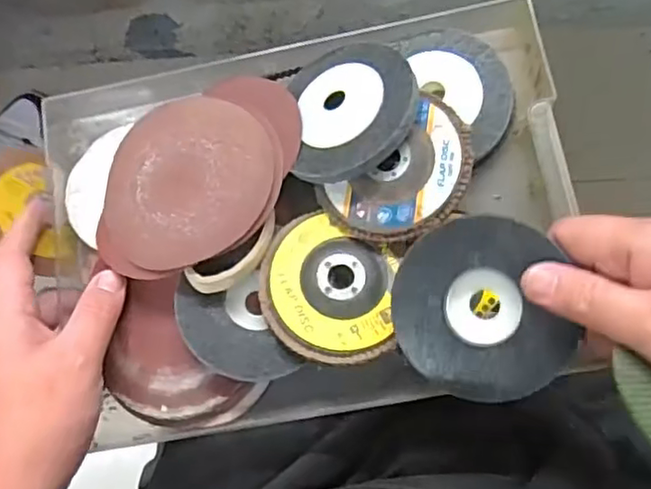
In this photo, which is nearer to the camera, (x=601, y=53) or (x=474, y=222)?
(x=474, y=222)

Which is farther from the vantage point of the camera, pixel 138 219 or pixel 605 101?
pixel 605 101

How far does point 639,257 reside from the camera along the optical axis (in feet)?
0.931

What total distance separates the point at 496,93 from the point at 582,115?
0.842 meters

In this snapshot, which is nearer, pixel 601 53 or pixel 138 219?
pixel 138 219

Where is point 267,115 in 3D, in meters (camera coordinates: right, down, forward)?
(-0.037, -0.082, 0.394)

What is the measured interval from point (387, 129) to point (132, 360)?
21.2 cm

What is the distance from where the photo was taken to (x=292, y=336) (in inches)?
14.31

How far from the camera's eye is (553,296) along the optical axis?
0.299 m

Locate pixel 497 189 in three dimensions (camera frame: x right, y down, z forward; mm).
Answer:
(110, -36, 398)

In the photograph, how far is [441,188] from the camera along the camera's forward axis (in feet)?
1.189

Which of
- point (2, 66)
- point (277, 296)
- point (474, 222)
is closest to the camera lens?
point (474, 222)

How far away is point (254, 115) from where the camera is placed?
39.5 cm

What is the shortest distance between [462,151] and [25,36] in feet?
3.160

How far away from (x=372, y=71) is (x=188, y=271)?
6.51 inches

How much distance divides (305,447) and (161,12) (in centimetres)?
89.6

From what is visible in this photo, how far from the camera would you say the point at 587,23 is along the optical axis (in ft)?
3.543

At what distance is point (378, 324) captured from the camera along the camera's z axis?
1.190ft

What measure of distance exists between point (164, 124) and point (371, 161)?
14.3cm

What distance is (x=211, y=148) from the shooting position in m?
0.390

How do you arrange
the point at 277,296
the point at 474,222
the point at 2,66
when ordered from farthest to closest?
1. the point at 2,66
2. the point at 277,296
3. the point at 474,222

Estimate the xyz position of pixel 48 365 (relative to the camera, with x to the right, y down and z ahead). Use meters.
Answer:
(-0.150, 0.066, 0.337)

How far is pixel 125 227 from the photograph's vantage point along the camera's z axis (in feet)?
1.282
